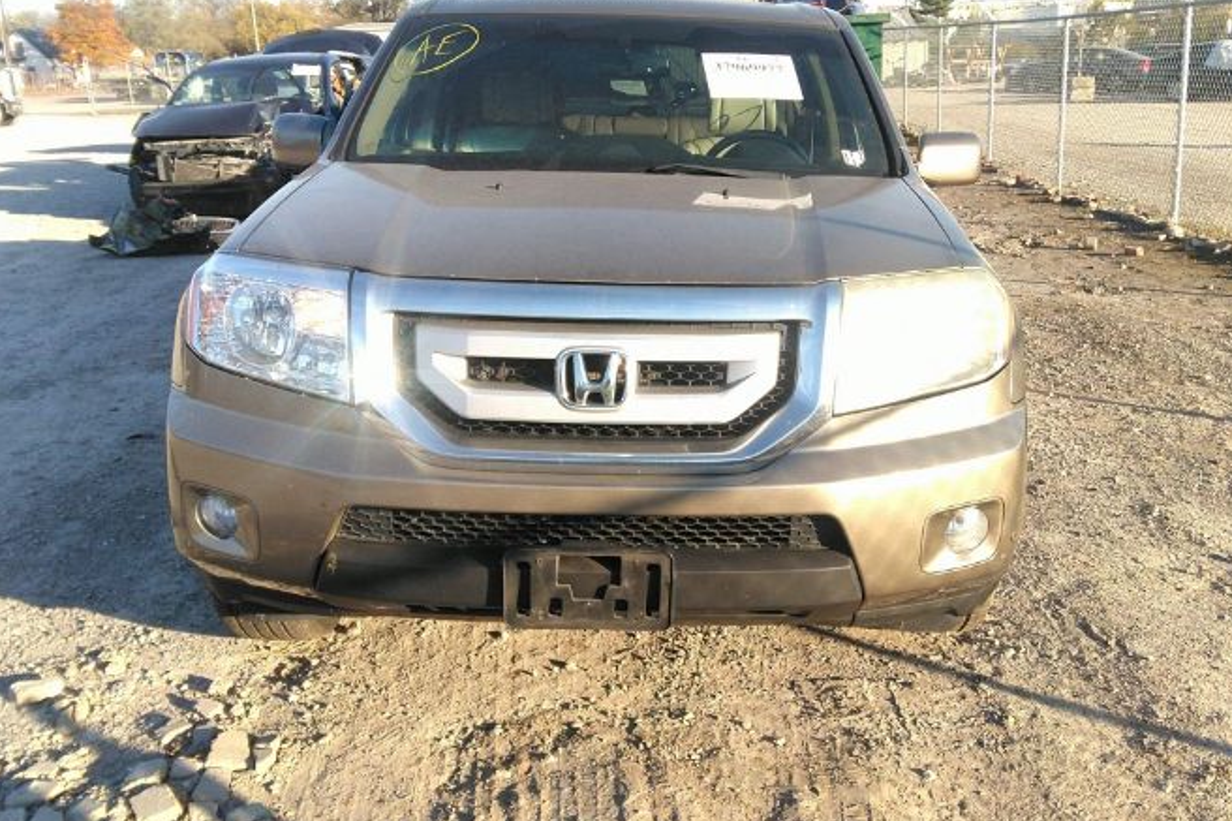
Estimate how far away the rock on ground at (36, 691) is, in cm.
307.5
